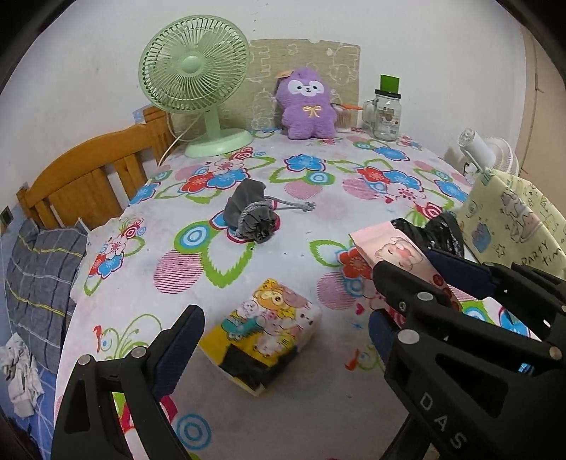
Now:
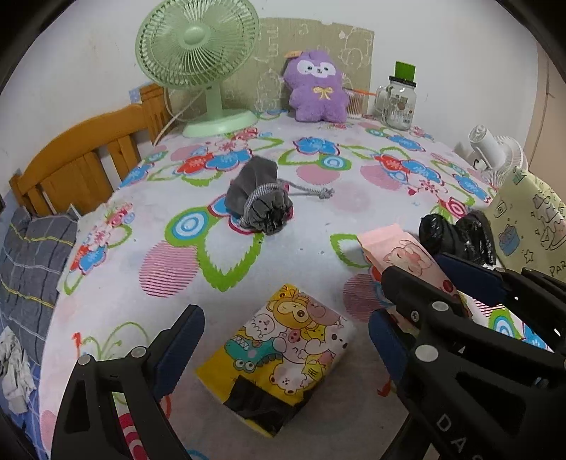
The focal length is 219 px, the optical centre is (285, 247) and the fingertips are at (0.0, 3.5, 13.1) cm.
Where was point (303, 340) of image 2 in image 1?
[279, 318]
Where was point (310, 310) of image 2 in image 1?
[285, 296]
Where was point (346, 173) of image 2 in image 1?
[328, 187]
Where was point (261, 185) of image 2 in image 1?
[251, 203]
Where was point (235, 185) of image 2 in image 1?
[231, 203]
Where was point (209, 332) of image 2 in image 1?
[210, 318]
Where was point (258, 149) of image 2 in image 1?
[252, 168]
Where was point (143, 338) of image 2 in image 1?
[157, 326]
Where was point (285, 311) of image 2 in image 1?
[266, 297]
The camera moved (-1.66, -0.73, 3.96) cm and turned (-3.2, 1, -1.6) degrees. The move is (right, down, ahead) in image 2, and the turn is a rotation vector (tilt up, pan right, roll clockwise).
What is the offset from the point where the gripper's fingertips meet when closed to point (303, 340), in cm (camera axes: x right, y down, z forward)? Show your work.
In image 1: (279, 318)
Lens distortion: too large to triangulate
Depth ≈ 10.2 cm
Right of the camera ≈ 0.9 cm
Down from the camera ≈ 4.6 cm
Offset = (right, down, depth) - fingertips = (0.9, 4.6, 10.2) - (0.0, 3.5, 13.1) = (0.9, 1.1, -2.9) cm
Would the fingertips close on that exact spot? maybe
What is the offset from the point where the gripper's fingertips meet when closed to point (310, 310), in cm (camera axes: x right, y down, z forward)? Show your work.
In image 1: (285, 296)
Lens distortion: small
Without the rotation = (285, 296) rotated by (3.2, -1, 1.6) degrees = (280, 283)
Shift in x = 280 - 310 = -30 px
Pixels from centre = 280 - 285 = -5 px
Depth = (focal length × move right - pixels from centre × move ahead) / shift = (219 × (-1.66) - (-5) × 3.96) / (-30) = (-363.54 - (-19.8)) / (-30) = -343.74 / (-30) = 11.5 cm
Right of the camera = (x - centre x) × depth / focal length = (310 - 285) × 11.5 / 219 = 1.3 cm
Down from the camera = (y - centre y) × depth / focal length = (310 - 247) × 11.5 / 219 = 3.3 cm
Offset = (right, down, depth) - fingertips = (1.3, 3.3, 11.5) - (0.0, 3.5, 13.1) = (1.3, -0.2, -1.6) cm
Would the fingertips close on that exact spot? yes
